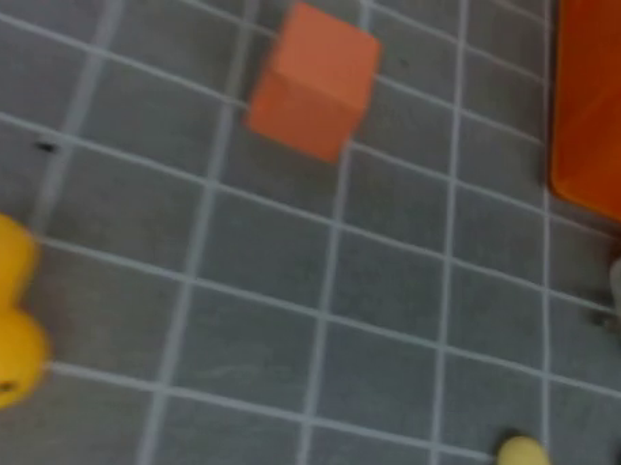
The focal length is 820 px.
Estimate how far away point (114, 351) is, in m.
0.26
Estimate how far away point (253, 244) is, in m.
0.30
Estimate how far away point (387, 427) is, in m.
0.30
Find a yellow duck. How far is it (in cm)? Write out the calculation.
Position in the image: (11, 320)
Opposite edges: (20, 225), (20, 400)
Span in the image = 400 - 225 = 175 px
Physical span: about 4.8 cm
Distance = focal length * physical span / span in the image = 820 * 4.8 / 175 = 22.5 cm
